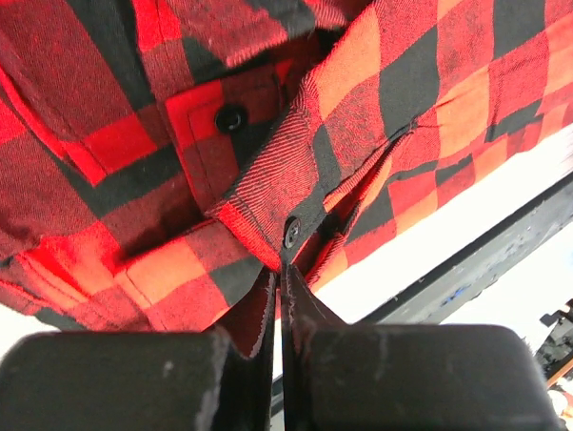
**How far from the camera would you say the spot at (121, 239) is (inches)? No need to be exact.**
6in

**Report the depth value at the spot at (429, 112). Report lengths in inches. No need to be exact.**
8in

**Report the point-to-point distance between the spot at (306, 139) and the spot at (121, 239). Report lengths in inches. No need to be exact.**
3in

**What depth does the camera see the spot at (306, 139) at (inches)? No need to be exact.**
5in

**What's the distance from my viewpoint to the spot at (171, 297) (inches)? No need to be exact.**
7in

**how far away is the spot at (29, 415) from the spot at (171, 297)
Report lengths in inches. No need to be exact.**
6in

